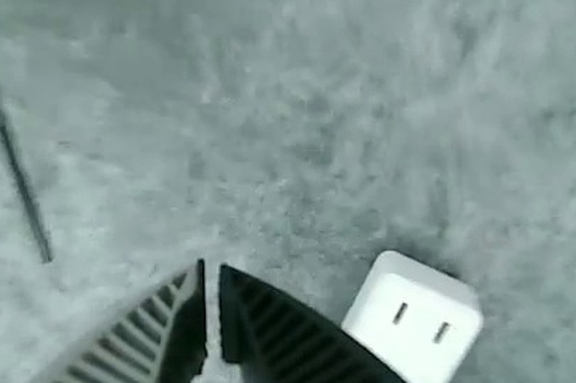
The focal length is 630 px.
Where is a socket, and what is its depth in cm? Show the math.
Location: (414, 320)
Edge pixels: (360, 291), (465, 354)
Span in the image = √((465 - 360)² + (354 - 291)²) = 122 px
Real span ≈ 3.1 cm
Distance from the camera = focal length × real span / span in the image = 630 × 3.1 / 122 = 16.0 cm
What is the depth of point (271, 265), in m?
0.187
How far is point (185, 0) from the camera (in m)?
0.162
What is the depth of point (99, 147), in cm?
18.0
